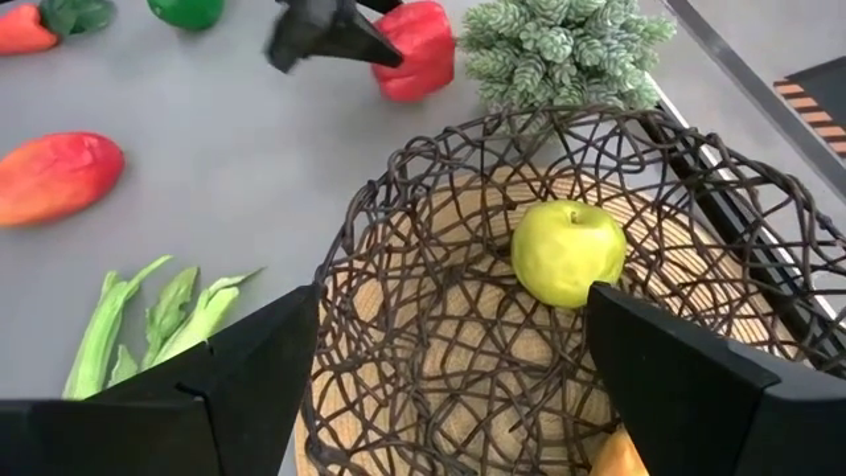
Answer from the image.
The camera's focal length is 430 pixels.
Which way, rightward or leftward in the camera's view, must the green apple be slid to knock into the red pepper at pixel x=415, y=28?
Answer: Leftward
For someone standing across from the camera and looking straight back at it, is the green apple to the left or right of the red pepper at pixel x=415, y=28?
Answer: Left
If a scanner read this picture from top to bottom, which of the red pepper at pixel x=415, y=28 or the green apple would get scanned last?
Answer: The green apple
